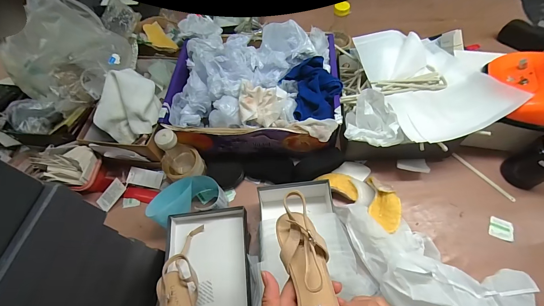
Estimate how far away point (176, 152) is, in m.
0.563
